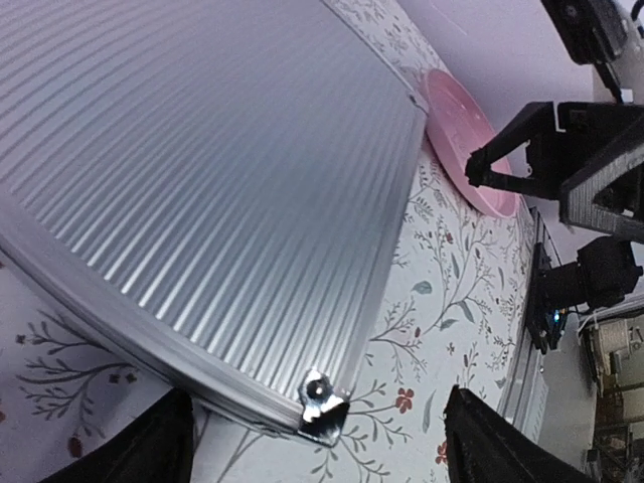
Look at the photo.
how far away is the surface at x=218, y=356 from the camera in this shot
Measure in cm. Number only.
7.6

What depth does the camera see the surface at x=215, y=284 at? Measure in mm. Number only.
82

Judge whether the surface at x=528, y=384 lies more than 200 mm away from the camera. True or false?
True

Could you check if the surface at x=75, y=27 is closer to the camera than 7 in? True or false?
True

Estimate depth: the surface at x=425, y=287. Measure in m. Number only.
0.243

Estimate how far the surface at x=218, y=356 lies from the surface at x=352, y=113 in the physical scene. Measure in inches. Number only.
4.5

